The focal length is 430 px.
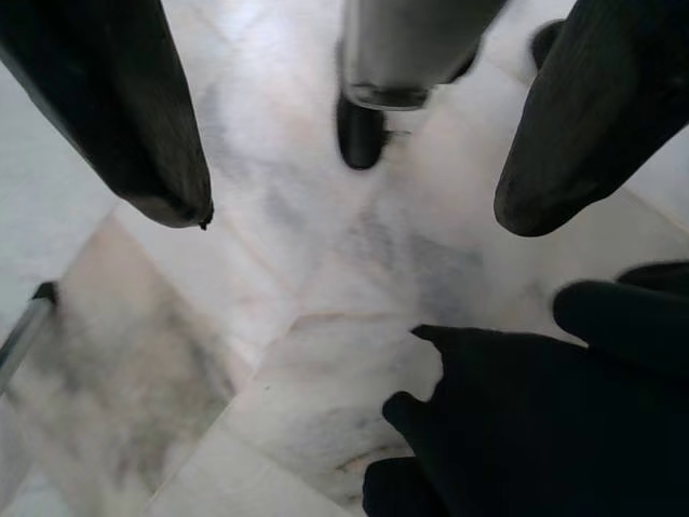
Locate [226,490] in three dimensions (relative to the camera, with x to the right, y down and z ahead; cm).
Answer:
(-17.6, 34.6, 63.1)

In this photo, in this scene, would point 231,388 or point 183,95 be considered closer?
point 183,95

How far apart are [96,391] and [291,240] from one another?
0.357 metres

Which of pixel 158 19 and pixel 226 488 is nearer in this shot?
pixel 158 19

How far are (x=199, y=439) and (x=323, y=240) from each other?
13.59 inches

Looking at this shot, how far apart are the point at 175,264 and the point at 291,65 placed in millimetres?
317

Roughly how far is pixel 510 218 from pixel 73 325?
66.5 centimetres

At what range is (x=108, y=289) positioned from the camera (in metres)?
0.604

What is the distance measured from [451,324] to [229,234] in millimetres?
338

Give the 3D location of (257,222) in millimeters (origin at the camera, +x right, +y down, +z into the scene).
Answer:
(-120, -49, 600)

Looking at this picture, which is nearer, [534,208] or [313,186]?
[534,208]

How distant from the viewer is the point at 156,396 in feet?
2.031

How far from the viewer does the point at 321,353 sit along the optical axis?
61.6 cm

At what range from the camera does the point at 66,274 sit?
598mm

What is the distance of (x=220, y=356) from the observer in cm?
61.6

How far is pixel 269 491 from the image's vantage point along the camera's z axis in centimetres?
63.2

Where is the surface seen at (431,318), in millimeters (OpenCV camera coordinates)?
(124, 86, 611)

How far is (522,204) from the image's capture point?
0.093 m

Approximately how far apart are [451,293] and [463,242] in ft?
0.241

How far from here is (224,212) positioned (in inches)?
23.57

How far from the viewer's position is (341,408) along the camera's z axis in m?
0.621
